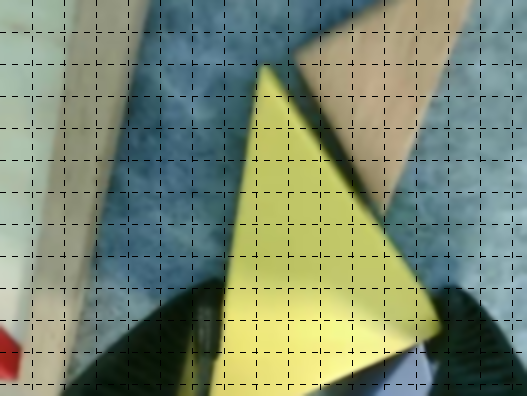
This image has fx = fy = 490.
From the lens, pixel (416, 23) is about 7.6 cm away.
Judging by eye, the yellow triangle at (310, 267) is 9.8 cm from the camera.
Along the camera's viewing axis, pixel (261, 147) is 8.8 cm out.
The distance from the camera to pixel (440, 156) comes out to 9.6 cm.
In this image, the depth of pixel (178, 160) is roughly 9.9 cm.
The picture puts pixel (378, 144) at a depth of 8.6 cm.
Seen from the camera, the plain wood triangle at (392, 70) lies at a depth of 7.9 cm.
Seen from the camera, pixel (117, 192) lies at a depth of 10.3 cm.
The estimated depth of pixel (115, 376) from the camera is 8.8 cm.
